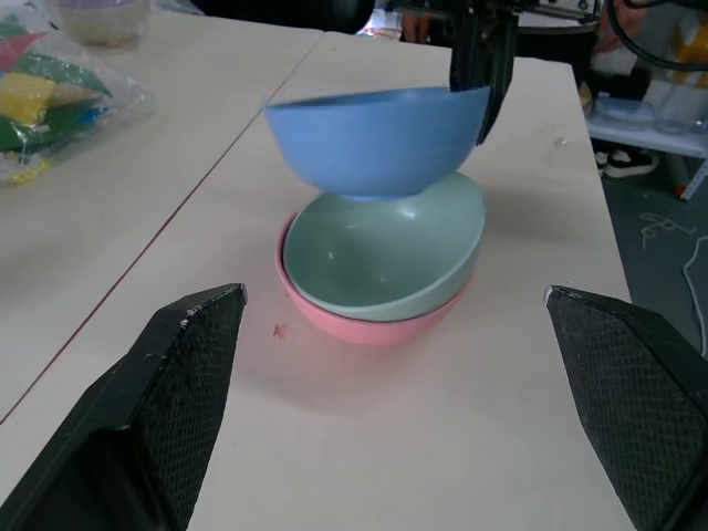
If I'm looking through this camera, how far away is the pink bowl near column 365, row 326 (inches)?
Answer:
About 9.5 inches from the camera.
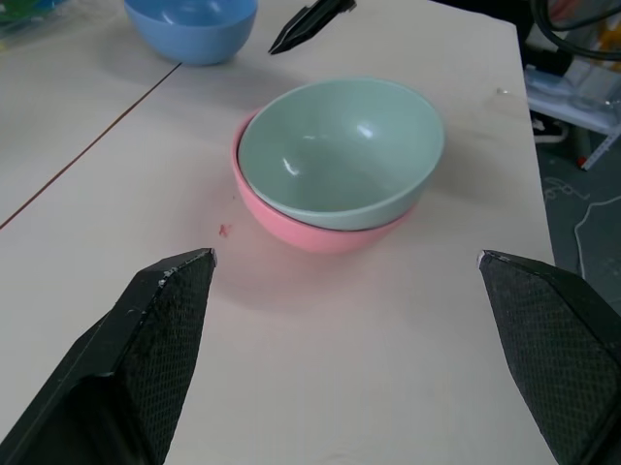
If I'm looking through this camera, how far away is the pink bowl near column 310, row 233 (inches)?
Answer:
About 8.8 inches from the camera.
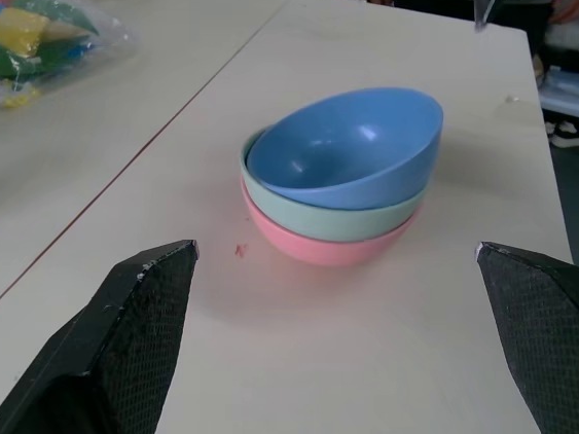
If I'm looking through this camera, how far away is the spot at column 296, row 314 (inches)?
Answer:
About 10.2 inches from the camera.
